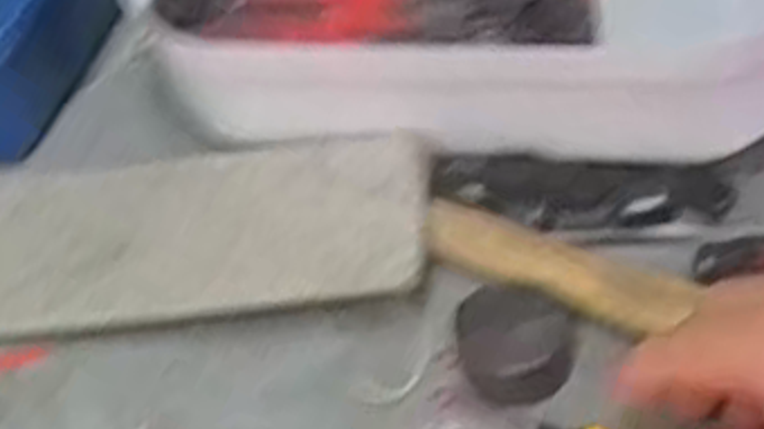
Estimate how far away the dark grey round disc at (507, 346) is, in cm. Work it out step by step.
Edge pixels: (454, 344), (577, 344)
Real size ≈ 4.0 cm
Apparent size = 577 - 454 = 123 px
Focal length ≈ 1350 px
Depth = focal length × real size / apparent size = 1350 × 4.0 / 123 = 43.9 cm
